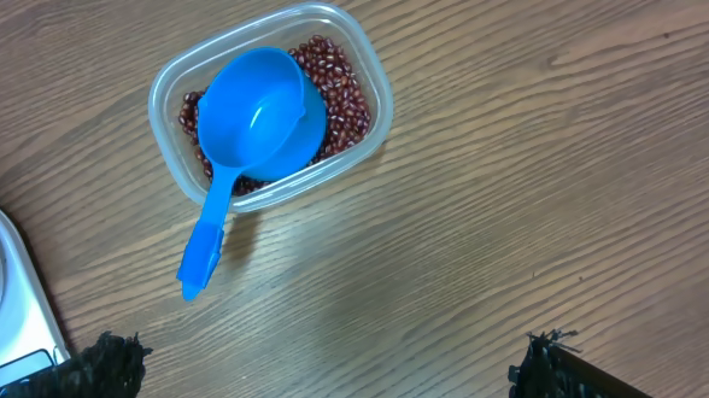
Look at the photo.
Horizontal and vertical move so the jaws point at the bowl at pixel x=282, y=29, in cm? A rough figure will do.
Left by 4 cm; up by 8 cm
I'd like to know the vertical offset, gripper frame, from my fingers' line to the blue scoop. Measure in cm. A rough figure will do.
Up by 3 cm
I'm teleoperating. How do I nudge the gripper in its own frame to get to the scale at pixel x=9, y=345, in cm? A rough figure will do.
Left by 25 cm; down by 15 cm; forward by 16 cm
